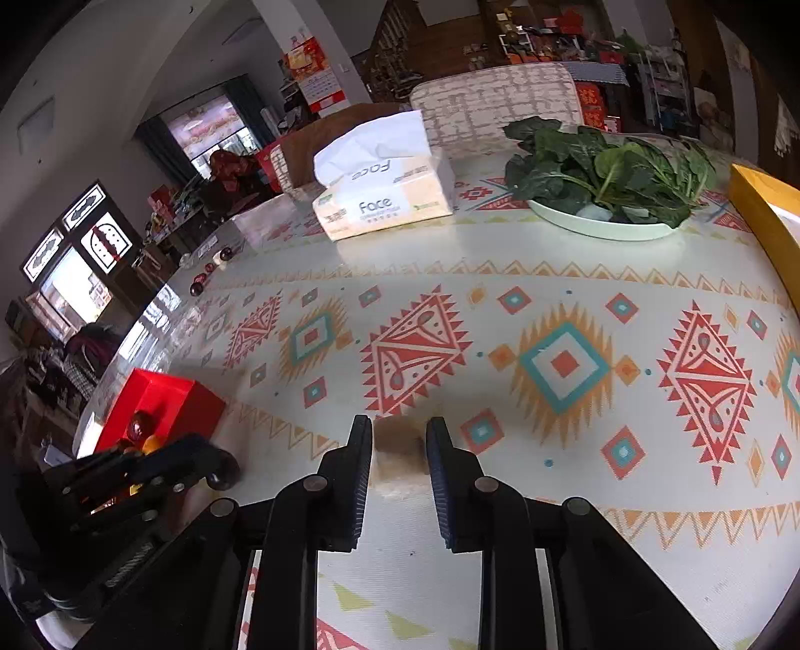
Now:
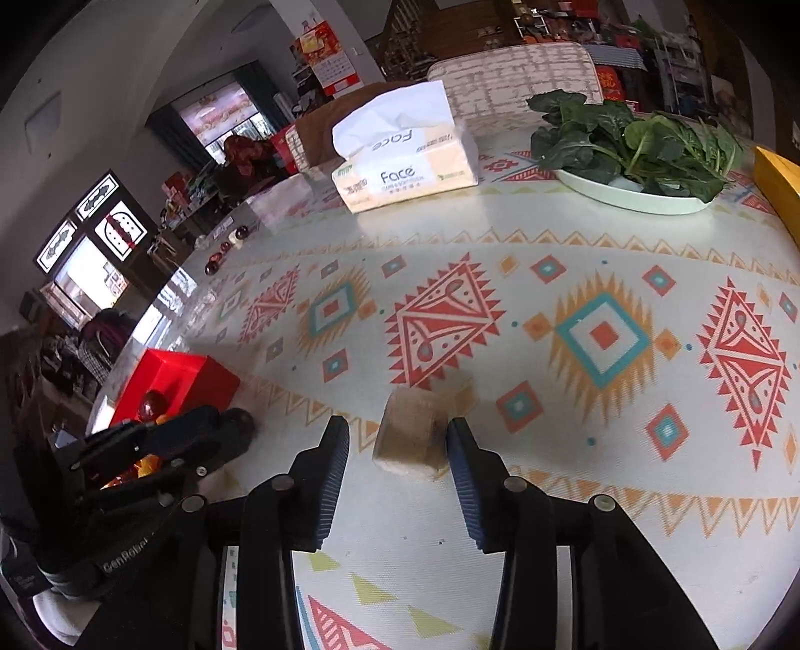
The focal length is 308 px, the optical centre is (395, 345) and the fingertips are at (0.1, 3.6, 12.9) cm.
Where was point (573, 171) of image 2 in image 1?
[543, 201]
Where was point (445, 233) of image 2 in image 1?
[419, 264]
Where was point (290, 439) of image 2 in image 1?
[275, 462]
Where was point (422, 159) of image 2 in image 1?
[399, 190]
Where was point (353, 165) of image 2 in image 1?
[333, 194]
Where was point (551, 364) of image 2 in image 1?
[513, 392]
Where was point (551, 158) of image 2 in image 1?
[523, 188]
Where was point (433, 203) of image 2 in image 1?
[409, 232]
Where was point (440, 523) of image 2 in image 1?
[411, 536]
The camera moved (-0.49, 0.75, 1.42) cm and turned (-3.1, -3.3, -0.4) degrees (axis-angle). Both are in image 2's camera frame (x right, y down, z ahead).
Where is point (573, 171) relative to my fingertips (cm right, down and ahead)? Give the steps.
Match in image 1: (543, 201)
Lens distortion: too large to triangulate
Depth by eye: about 17.6 cm
Right of the camera: about 13.5 cm
Down from the camera: about -13.1 cm
Offset = (right, down, depth) - fingertips = (13.5, -13.1, 17.6) - (0.1, 3.6, 12.9) = (13.4, -16.7, 4.7) cm
Between the fingers? no
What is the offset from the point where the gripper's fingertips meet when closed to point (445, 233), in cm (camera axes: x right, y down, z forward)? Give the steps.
Match in image 1: (419, 264)
Lens distortion: too large to triangulate
Depth by eye: about 22.8 cm
Right of the camera: about 4.0 cm
Down from the camera: about -8.8 cm
Offset = (right, down, depth) - fingertips = (4.0, -8.8, 22.8) - (0.1, 3.6, 12.9) = (3.9, -12.4, 9.9) cm
Between the fingers? no
